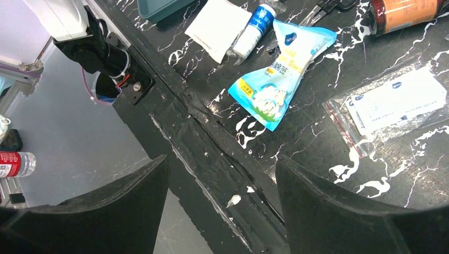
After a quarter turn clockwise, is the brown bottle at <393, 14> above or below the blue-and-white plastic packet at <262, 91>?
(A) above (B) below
B
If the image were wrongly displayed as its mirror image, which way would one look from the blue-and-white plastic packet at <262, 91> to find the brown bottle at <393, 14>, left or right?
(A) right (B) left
B
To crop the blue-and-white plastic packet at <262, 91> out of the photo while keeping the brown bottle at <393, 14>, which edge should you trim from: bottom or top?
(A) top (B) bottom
B
